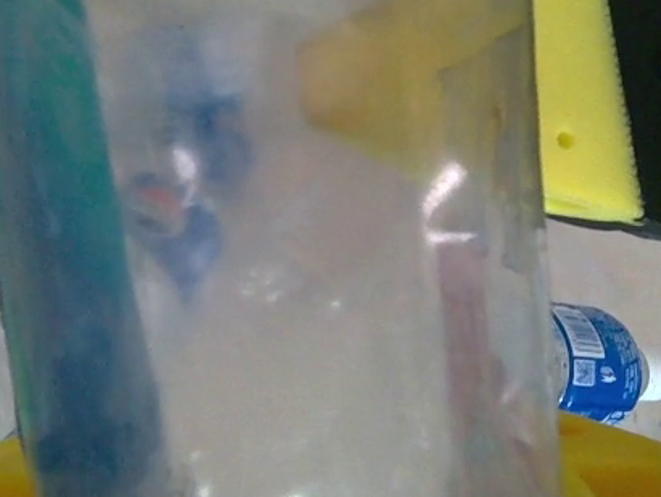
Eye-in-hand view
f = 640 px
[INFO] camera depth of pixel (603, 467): 2.9 inches.
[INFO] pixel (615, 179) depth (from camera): 4.4 inches.
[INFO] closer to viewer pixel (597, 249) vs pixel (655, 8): Pixel (655, 8).
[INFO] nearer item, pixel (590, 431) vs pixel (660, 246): Pixel (590, 431).
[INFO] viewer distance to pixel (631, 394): 12.4 inches.
